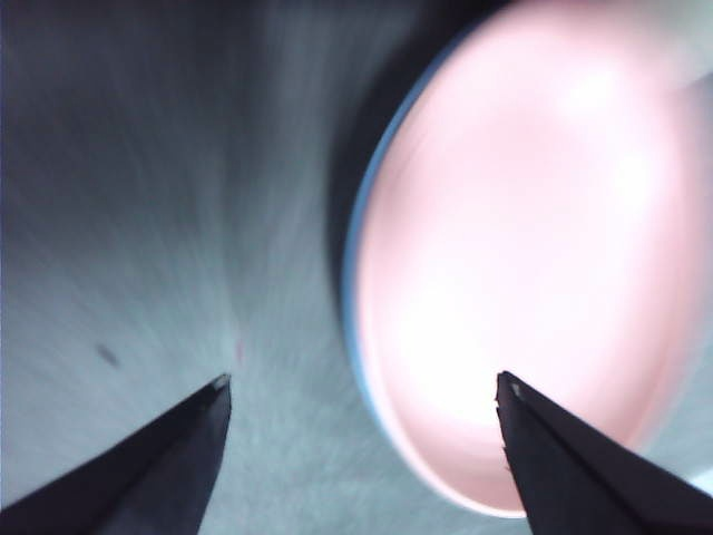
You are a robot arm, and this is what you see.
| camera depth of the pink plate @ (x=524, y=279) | 22.8 cm |
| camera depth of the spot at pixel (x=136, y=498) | 8.1 cm |
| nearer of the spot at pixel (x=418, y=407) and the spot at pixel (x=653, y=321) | the spot at pixel (x=418, y=407) |
